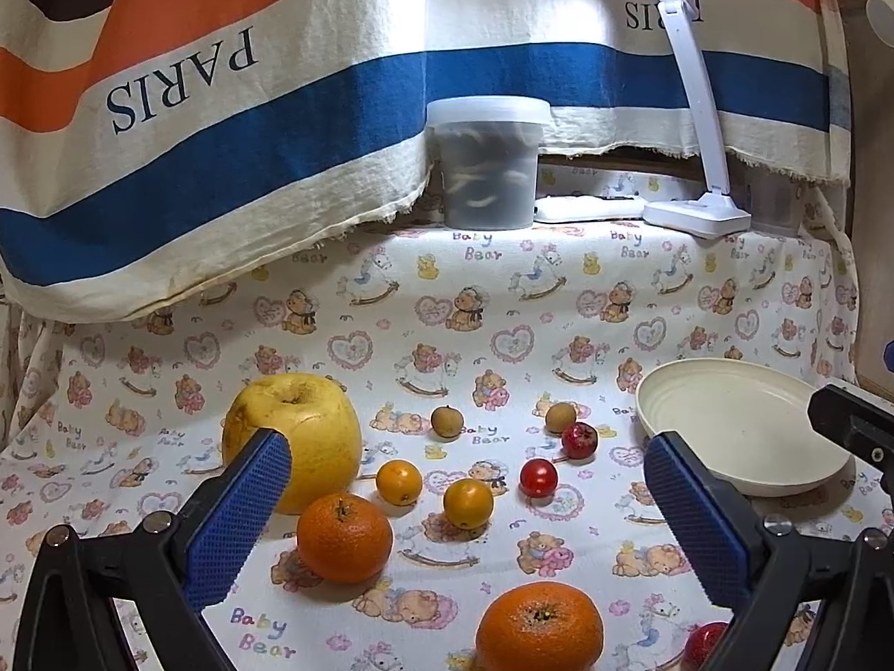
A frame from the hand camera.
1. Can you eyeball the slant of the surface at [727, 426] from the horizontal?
2 deg
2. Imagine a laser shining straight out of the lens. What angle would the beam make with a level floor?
21 deg
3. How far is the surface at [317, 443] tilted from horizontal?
63 deg
